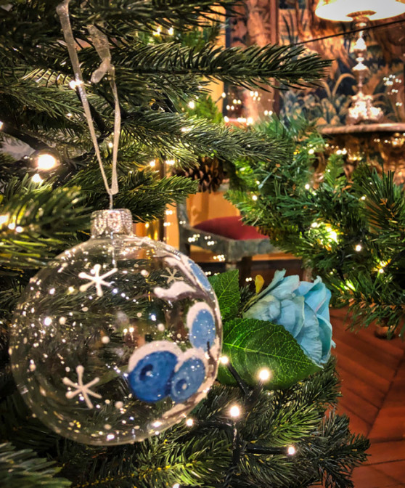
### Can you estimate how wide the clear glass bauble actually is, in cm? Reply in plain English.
7.8 cm

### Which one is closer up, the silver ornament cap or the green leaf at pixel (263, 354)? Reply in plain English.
Closer: the silver ornament cap

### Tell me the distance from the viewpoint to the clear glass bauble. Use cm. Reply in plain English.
It's roughly 25.6 cm from the lens.

